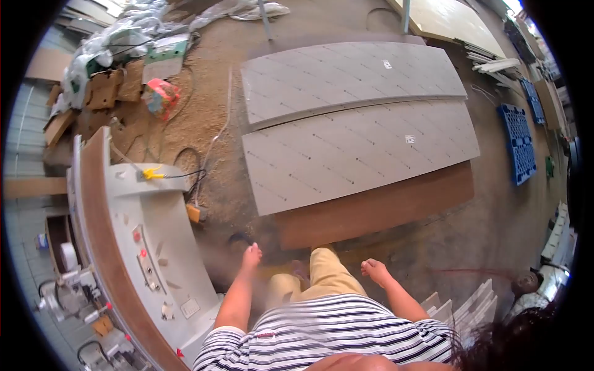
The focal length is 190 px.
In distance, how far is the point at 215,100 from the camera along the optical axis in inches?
47.94

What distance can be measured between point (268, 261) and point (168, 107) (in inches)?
56.67

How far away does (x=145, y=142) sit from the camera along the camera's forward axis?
1226 mm

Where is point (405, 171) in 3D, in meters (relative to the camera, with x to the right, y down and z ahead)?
(0.529, -0.065, 0.781)

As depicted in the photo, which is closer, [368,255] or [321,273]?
[321,273]

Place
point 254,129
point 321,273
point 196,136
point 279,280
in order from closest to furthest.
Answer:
1. point 321,273
2. point 279,280
3. point 254,129
4. point 196,136

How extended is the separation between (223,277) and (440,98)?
1.80 metres

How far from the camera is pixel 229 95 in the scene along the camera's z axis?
1.21m

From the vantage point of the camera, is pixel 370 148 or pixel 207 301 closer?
pixel 370 148

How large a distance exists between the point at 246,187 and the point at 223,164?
0.24 meters

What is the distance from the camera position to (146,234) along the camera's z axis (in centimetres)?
73.4

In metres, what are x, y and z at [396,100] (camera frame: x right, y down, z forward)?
(0.512, -0.419, 0.768)

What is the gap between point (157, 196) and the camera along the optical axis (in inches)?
33.89

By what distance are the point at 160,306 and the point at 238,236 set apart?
2.326 feet

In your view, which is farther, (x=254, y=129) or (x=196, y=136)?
(x=196, y=136)

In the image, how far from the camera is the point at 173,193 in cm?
100.1

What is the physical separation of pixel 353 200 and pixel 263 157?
0.44 m

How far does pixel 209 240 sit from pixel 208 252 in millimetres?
92

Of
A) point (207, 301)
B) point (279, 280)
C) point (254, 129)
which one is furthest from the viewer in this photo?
point (207, 301)

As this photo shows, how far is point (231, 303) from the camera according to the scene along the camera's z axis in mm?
388

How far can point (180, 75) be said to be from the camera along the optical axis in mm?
1233

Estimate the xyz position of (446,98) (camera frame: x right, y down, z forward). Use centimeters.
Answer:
(89.1, -50.6, 73.6)

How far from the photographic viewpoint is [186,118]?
1247 millimetres
